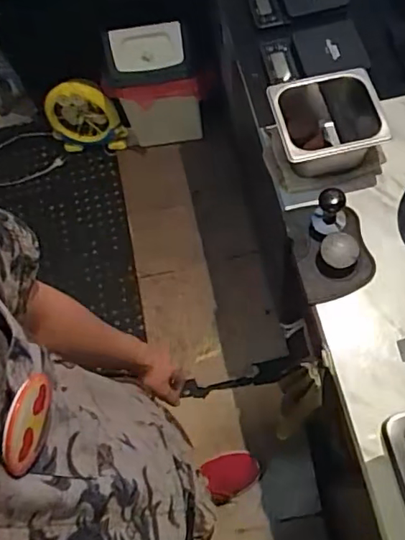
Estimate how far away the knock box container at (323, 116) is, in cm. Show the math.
Opposite edges: (279, 137), (381, 105)
Physical span ≈ 18.6 cm
Span in pixels = √((381 − 279)² + (137 − 105)²) = 107 px
Focal length ≈ 530 px
Depth = focal length × physical span ÷ span in pixels = 530 × 18.6 ÷ 107 = 92.1 cm
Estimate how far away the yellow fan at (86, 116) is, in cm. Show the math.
Opposite edges: (46, 117), (120, 117)
Physical span ≈ 25.7 cm
Span in pixels = 120 − 46 = 74 px
Depth = focal length × physical span ÷ span in pixels = 530 × 25.7 ÷ 74 = 184.1 cm
